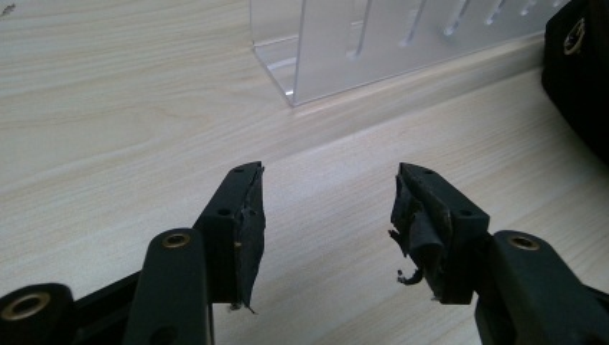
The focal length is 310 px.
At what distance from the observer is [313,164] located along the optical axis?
0.569ft

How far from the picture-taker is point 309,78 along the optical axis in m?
0.179

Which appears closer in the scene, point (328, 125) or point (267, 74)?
point (328, 125)

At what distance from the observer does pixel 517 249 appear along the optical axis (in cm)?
6.5

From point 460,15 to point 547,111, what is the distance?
96mm

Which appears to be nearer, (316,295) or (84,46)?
(316,295)

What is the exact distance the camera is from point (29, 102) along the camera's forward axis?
17.7 cm

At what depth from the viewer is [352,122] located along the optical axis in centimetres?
19.4

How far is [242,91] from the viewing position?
199 millimetres

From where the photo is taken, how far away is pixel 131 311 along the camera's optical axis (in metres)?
0.052

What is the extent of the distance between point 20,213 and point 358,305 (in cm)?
15.8

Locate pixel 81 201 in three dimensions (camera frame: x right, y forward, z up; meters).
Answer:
(-0.107, 0.148, -0.014)

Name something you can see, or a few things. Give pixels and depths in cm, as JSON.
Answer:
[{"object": "cap", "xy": [585, 74], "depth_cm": 20.0}]

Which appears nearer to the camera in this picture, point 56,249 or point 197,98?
point 56,249

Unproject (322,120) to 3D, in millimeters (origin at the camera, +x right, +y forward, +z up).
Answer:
(11, 193, 33)

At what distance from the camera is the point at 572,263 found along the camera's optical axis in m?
0.156

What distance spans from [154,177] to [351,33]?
13.4 cm

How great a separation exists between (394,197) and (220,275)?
114 mm
